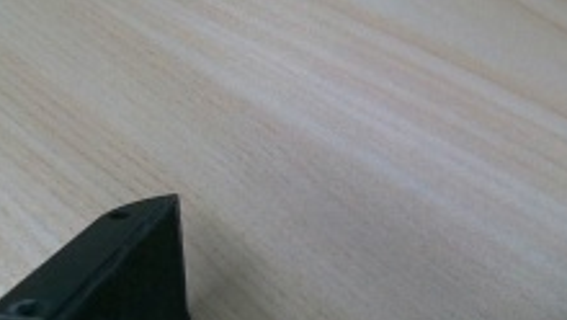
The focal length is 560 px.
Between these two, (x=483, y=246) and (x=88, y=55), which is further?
(x=88, y=55)

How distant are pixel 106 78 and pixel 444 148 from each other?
7.7 cm

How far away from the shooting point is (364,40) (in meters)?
0.13

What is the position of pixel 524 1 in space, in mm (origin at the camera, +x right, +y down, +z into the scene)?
(60, -39, 133)

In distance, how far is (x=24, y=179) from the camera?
0.12m

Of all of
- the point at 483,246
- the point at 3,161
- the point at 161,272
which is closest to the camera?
the point at 161,272

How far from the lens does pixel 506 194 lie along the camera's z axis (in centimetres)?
10.6

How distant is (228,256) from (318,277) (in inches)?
0.69

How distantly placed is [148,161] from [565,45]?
0.320 feet

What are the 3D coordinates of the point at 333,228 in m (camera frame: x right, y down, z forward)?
(0.010, 0.013, 0.107)

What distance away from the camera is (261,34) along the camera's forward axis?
0.445 feet

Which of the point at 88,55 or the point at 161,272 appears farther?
the point at 88,55

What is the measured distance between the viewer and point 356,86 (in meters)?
0.12

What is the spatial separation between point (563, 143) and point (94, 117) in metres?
0.10

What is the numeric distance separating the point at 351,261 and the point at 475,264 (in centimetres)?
2.3

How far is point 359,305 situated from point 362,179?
1.03 inches

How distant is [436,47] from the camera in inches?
5.05

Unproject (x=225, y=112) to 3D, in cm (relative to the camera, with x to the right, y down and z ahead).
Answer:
(-1.2, -1.0, 12.4)

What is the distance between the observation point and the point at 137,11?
0.472 ft

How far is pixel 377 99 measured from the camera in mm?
122

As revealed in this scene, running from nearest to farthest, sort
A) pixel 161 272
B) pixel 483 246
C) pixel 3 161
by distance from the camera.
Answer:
pixel 161 272, pixel 483 246, pixel 3 161

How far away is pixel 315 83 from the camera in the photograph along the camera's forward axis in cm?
12.6
